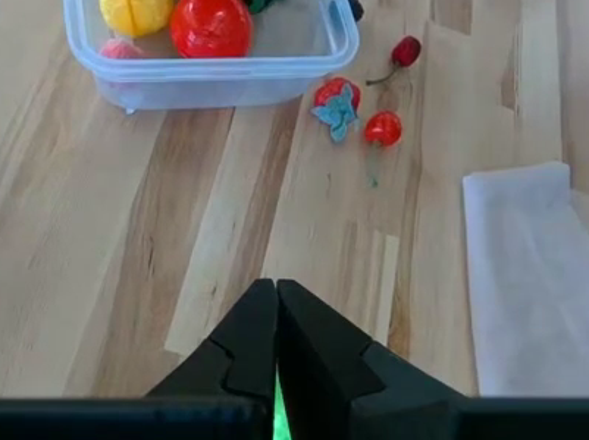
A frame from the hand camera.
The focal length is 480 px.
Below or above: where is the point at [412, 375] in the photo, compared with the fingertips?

below

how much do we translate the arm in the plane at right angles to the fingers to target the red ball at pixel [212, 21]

left 1.1 in / up 2.8 in

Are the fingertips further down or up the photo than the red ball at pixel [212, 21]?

down

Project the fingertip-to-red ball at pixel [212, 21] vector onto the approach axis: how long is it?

9.1 in

